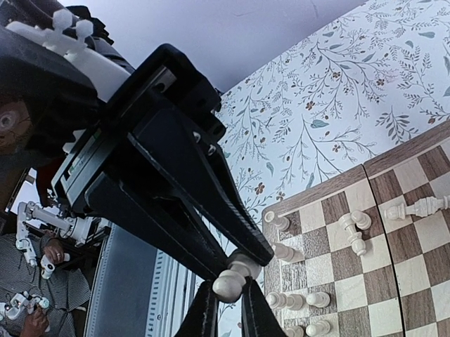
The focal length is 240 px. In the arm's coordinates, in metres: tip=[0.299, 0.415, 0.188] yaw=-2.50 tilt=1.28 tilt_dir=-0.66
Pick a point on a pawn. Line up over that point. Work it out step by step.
Pawn: at (319, 300)
Spot straight below the gripper: (340, 306)
Gap right in the picture ~ -0.012 m
Gap up in the picture ~ 0.009 m
Picture right, in the arm's axes = (cos(yaw), sin(yaw)) = (cos(-2.50), sin(-2.50)) = (-0.801, -0.598)
Picture up, in the arm's axes = (-sin(yaw), cos(yaw)) = (0.598, -0.801)
Move = gap right * picture right + gap up * picture up = -0.012 * (-0.801, -0.598) + 0.009 * (0.598, -0.801) = (0.015, 0.000) m
Target = tip + move = (0.299, 0.415) + (0.015, 0.000) = (0.314, 0.415) m
Length of the move = sqrt(0.015**2 + 0.000**2) = 0.015 m
Already lined up (within 0.02 m)? 0.015 < 0.02, so yes
